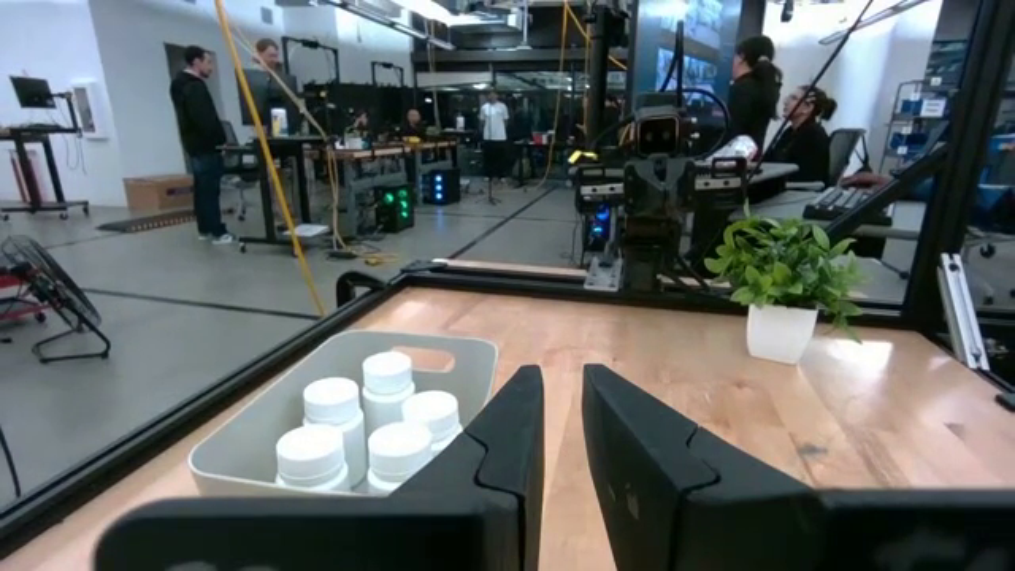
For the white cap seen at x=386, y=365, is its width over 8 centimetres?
no
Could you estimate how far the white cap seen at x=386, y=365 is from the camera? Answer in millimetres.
approximately 390 millimetres
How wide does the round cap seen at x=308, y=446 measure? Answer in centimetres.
approximately 3.7 centimetres
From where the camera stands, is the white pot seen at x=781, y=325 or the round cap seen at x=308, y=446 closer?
the round cap
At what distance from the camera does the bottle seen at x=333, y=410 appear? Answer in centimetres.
approximately 34.4 centimetres
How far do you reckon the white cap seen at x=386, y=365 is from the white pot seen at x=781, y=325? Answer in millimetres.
approximately 415 millimetres
